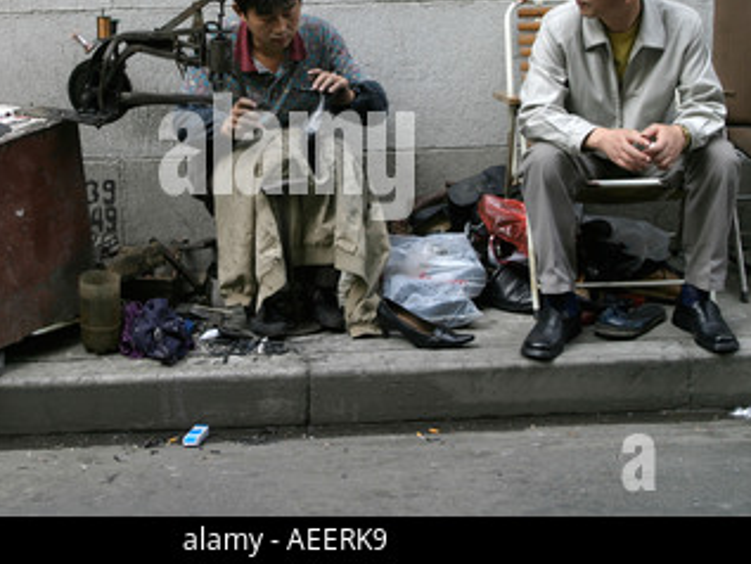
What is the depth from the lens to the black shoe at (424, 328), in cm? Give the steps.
Edge pixels: (377, 308), (468, 346)
True size parallel to the image plane ≈ 38.2 cm
Size in pixels = √((468 − 377)² + (346 − 308)²) = 99 px
Focal length ≈ 1290 px
Depth = focal length × true size ÷ size in pixels = 1290 × 38.2 ÷ 99 = 497.8 cm
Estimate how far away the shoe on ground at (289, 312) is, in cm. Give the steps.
Edge pixels: (251, 325), (319, 325)
True size parallel to the image plane ≈ 27.4 cm
Size in pixels = 319 − 251 = 68 px
Depth = focal length × true size ÷ size in pixels = 1290 × 27.4 ÷ 68 = 519.8 cm
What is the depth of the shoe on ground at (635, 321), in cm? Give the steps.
Edge pixels: (595, 321), (665, 320)
True size parallel to the image plane ≈ 27.3 cm
Size in pixels = √((665 − 595)² + (321 − 320)²) = 70 px
Depth = focal length × true size ÷ size in pixels = 1290 × 27.3 ÷ 70 = 503.1 cm
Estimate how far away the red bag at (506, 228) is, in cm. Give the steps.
Edge pixels: (516, 199), (516, 251)
True size parallel to the image plane ≈ 22.3 cm
Size in pixels = 251 − 199 = 52 px
Depth = focal length × true size ÷ size in pixels = 1290 × 22.3 ÷ 52 = 553.2 cm
